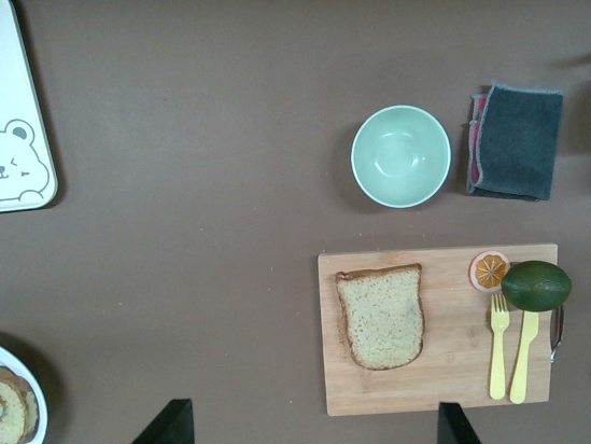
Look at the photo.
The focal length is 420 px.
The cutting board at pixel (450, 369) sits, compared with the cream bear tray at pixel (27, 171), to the right in the photo.
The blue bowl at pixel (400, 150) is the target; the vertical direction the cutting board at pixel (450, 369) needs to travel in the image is up.
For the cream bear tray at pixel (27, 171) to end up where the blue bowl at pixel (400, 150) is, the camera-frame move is 0.48 meters to the right, 0.03 meters up and 0.00 meters forward.
